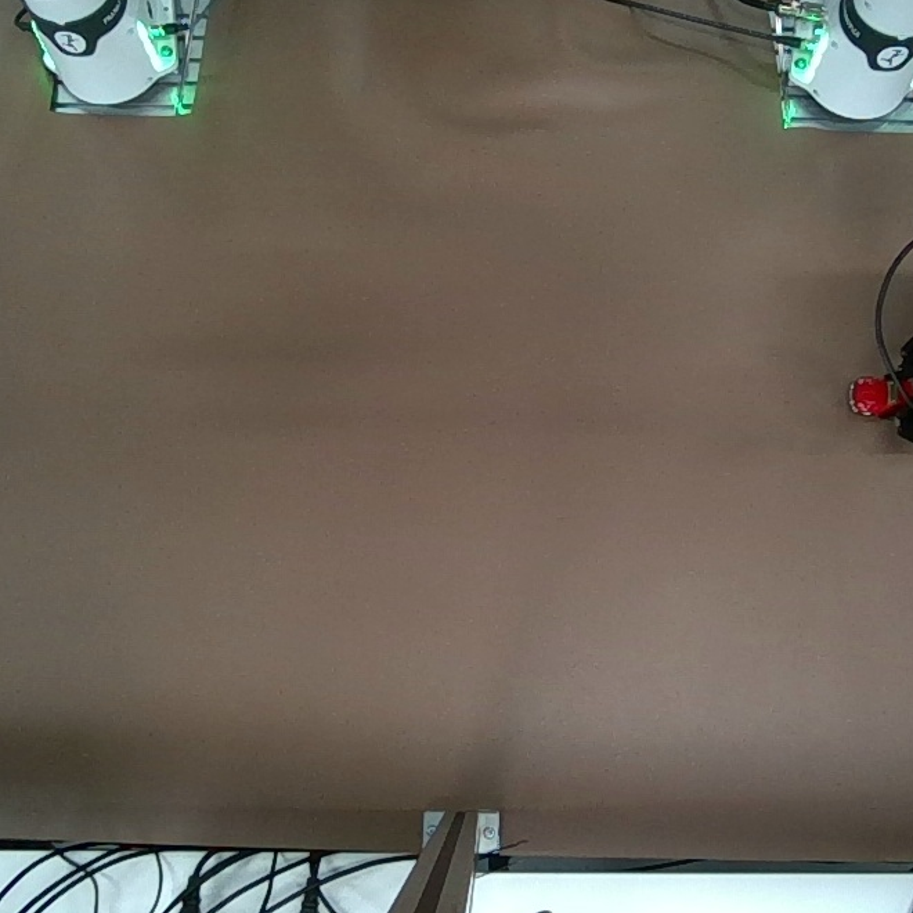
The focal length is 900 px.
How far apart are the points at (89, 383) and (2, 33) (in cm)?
56.8
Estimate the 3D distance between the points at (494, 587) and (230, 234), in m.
0.579
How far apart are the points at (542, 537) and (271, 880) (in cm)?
46.7
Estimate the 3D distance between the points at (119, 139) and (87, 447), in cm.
44.3
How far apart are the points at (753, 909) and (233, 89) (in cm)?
120.5
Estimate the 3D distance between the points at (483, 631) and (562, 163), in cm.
62.4
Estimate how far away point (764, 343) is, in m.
1.139
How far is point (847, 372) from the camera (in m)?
1.126
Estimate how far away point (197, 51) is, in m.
1.290
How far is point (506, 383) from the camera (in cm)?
112.1
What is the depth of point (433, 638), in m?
1.028
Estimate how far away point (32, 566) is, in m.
1.050
